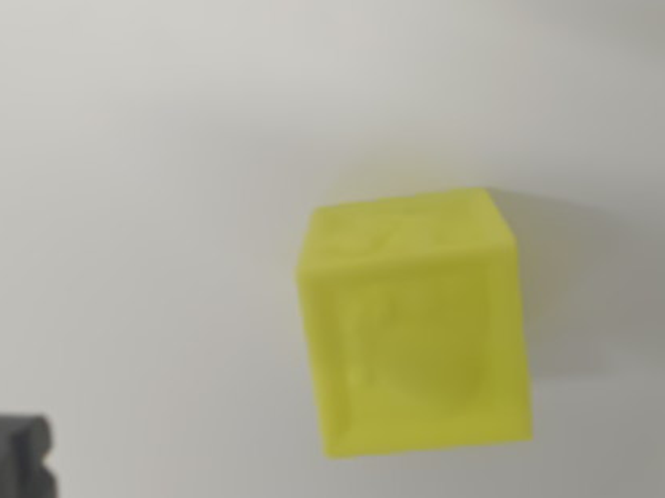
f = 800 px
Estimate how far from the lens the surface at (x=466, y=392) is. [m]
Around 0.203 m.
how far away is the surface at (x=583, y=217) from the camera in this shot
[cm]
Around 23.8 cm.
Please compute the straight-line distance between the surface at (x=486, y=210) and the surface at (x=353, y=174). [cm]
Around 4.4 cm.
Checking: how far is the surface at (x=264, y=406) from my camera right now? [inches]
Around 10.4 in.
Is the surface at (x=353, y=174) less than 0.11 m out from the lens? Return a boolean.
False
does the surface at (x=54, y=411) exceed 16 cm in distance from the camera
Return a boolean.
True
